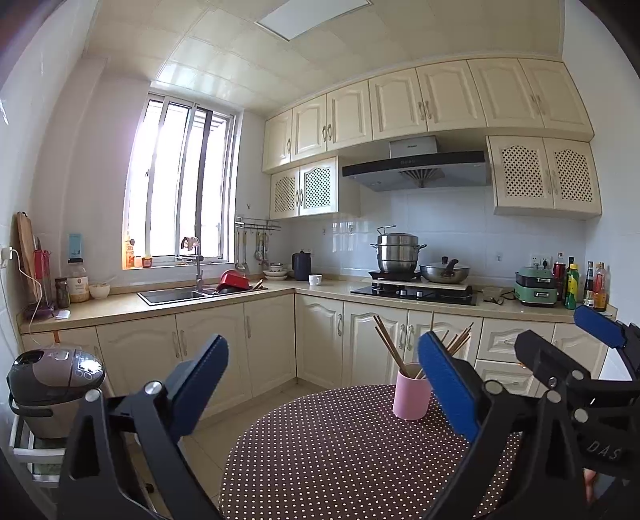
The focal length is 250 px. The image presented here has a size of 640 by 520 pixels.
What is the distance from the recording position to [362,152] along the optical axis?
163.5 cm

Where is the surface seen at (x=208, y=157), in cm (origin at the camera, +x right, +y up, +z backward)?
(-96.9, 94.1, -179.0)

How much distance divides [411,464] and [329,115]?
1998mm

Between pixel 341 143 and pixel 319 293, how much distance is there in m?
1.058

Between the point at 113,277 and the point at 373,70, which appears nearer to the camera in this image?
the point at 113,277

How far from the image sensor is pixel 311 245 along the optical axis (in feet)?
7.801

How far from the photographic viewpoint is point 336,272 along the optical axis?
2.229m

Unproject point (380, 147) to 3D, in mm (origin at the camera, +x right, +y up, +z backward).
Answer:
(396, 828, -1515)

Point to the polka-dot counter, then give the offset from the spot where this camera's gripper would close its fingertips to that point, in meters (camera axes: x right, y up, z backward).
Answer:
(340, 452), offset (0.034, -0.307, -0.233)

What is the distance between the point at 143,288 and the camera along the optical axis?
132.2 centimetres

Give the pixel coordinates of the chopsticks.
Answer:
[390, 344]

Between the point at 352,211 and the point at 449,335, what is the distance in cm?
123.2

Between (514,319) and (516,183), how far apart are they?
758mm

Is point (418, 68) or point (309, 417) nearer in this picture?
point (309, 417)

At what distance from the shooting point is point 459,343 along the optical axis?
1.296 feet

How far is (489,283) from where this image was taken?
1.417 meters

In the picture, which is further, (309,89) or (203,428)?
(309,89)

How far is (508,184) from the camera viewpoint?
1042 mm

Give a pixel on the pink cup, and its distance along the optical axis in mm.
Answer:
(412, 392), 438 mm

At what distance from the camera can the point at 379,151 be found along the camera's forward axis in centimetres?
158.0
